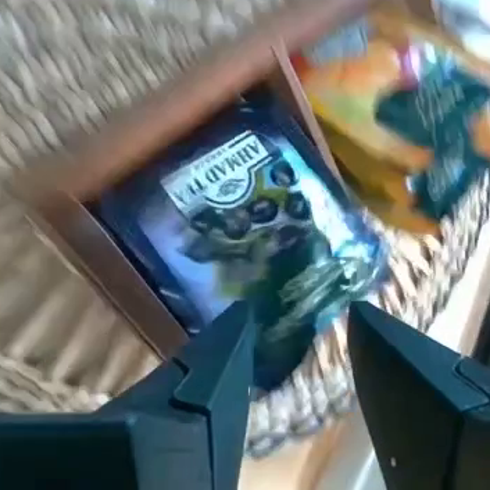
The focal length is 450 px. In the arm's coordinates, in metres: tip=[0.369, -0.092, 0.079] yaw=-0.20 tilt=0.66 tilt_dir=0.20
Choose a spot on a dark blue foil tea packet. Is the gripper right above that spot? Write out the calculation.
Dark blue foil tea packet: at (245, 218)
Where the gripper would land: (247, 295)
Gap right in the picture ≈ 0.002 m
Gap up in the picture ≈ 0.022 m
Picture right, in the arm's axes = (cos(yaw), sin(yaw)) = (cos(-0.20), sin(-0.20)) = (0.980, -0.199)
Picture up, in the arm's axes = (-sin(yaw), cos(yaw)) = (0.199, 0.980)
Move = gap right × picture right + gap up × picture up = 0.002 × (0.980, -0.199) + 0.022 × (0.199, 0.980) = (0.006, 0.021) m
Goal = tip + move = (0.369, -0.092) + (0.006, 0.021) = (0.375, -0.071) m
Distance to move = √(0.006² + 0.021²) = 0.022 m
Lined up (within 0.02 m)? 0.022 ≥ 0.02, so no
